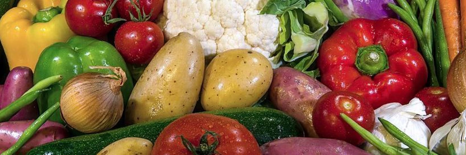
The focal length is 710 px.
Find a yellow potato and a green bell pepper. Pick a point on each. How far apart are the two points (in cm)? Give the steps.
Yellow potato: pixel (169, 82), depth ≈ 56.9 cm
Green bell pepper: pixel (76, 66), depth ≈ 58.7 cm
Offset across the image ≈ 8.0 cm
Depth offset = 58.7 - 56.9 = 1.8 cm
Total distance = √(offset across the image² + depth offset²) = √(8.0² + 1.8²) = 8.2 cm
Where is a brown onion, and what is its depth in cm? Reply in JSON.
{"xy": [93, 101], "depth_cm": 52.6}
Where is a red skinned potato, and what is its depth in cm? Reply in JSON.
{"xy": [297, 95], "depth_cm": 58.2}
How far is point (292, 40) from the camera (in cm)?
62.5
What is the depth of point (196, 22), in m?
0.62
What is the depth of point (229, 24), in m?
0.62
